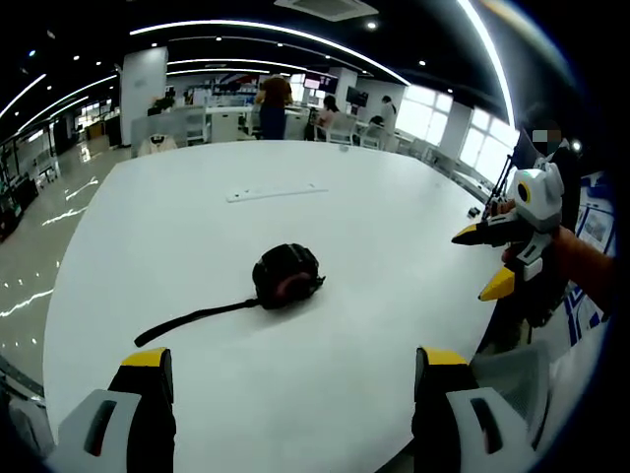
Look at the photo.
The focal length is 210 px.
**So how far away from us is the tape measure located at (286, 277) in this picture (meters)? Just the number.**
0.243

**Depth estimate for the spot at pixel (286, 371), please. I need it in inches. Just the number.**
8.5

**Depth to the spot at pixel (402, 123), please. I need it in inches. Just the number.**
175.9

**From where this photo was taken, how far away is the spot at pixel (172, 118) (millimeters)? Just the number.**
1064

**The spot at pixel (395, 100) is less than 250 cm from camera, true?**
no

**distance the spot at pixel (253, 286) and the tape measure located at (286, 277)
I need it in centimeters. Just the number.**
8.4

